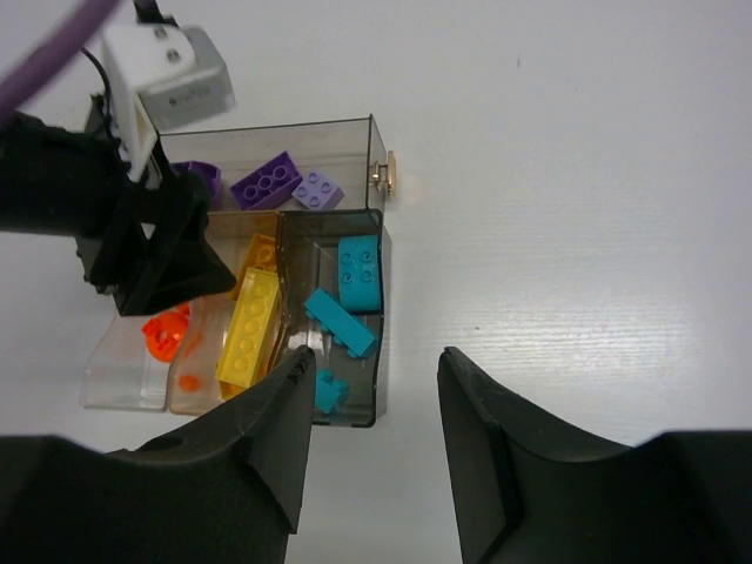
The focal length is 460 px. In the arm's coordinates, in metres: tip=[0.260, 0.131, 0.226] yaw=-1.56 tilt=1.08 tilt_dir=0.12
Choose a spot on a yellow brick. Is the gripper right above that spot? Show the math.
Yellow brick: pixel (252, 326)
Where the gripper would land: (437, 377)
Gap right in the image ≈ -0.148 m
Gap up in the image ≈ 0.043 m
Image right, in the arm's axes = (cos(yaw), sin(yaw)) = (cos(-1.56), sin(-1.56)) = (0.011, -1.000)
Image up, in the arm's axes = (-sin(yaw), cos(yaw)) = (1.000, 0.011)
Move = gap right × image right + gap up × image up = -0.148 × (0.011, -1.000) + 0.043 × (1.000, 0.011) = (0.041, 0.148) m
Goal = tip + move = (0.260, 0.131) + (0.041, 0.148) = (0.301, 0.279) m
Distance to move = √(0.041² + 0.148²) = 0.154 m
Lined up (within 0.02 m)? 0.154 ≥ 0.02, so no
